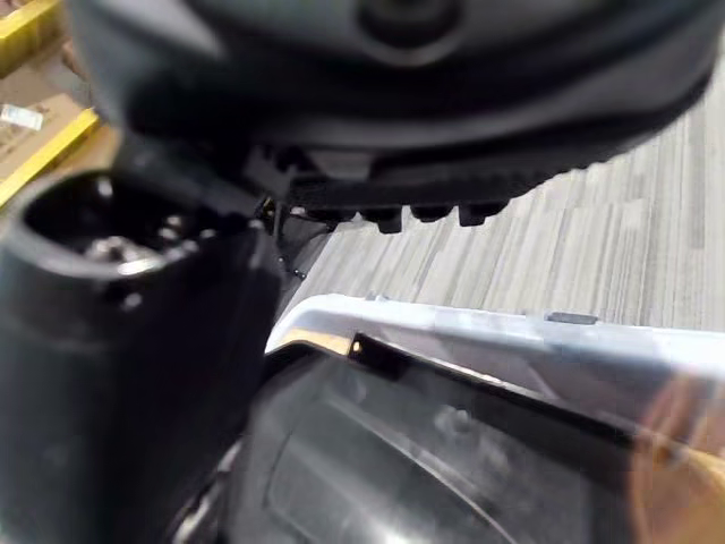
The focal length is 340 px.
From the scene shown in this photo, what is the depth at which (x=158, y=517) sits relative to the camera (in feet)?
0.199

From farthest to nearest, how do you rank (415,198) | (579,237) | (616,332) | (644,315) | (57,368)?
(579,237)
(644,315)
(616,332)
(415,198)
(57,368)

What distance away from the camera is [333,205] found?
72mm

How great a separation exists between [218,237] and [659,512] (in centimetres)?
17.5

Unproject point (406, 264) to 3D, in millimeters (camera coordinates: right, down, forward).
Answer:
(118, -48, 1113)

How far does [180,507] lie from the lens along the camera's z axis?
0.213 feet

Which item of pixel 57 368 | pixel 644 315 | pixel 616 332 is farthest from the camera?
pixel 644 315

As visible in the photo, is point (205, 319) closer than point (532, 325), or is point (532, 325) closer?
point (205, 319)

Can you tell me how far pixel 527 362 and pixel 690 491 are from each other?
7.4 centimetres

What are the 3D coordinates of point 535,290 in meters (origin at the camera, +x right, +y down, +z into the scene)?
(0.383, 0.026, 0.793)

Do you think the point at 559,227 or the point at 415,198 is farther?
the point at 559,227

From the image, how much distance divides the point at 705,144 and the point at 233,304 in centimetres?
104.2

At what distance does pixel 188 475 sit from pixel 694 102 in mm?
111

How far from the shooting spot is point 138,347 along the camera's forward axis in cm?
5.0

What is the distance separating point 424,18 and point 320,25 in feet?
0.044

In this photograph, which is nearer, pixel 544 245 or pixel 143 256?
pixel 143 256

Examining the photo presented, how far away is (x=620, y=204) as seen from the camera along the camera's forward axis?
30.48 inches

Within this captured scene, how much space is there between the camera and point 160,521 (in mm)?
62

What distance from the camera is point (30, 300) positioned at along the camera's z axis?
0.043 m

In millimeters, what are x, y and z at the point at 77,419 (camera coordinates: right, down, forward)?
(-40, 19, 46)

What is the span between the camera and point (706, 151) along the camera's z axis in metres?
0.715

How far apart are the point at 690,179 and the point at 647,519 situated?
0.870 meters

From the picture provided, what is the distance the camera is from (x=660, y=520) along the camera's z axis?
122 millimetres
